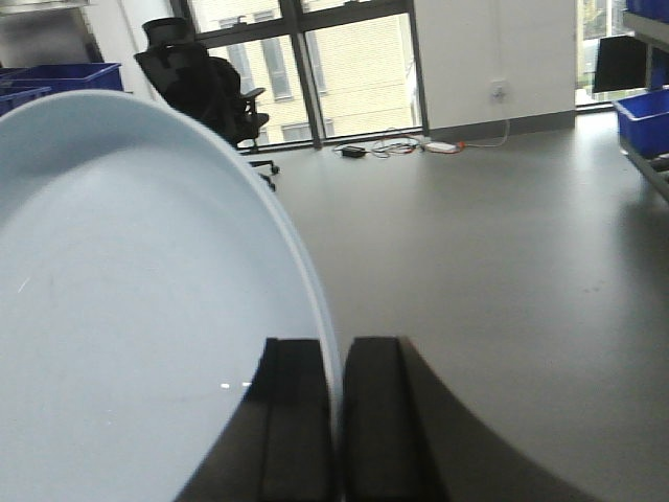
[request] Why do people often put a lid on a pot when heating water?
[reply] A lid keeps heat in, so the water boils faster.
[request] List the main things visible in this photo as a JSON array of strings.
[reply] ["plate", "gripper fingers", "office chair", "blue bins", "windows", "cables", "floor", "wall"]
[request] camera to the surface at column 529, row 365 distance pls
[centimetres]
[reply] The camera is 154.9 cm from the surface at column 529, row 365.
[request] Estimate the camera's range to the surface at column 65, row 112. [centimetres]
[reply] Approximately 15.7 cm.
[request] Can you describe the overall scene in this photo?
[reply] A smooth, pale bluish-white rounded object, which looks like a plate, fills much of the left side, with dark gripper fingers at the bottom. Behind it is a room with a wide grey floor, a black office chair, blue bins and some cables near the wall. Large windows at the back look out on a building.
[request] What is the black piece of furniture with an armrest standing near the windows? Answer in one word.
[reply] Chair
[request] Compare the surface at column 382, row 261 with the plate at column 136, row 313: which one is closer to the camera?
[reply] The plate at column 136, row 313, I think.
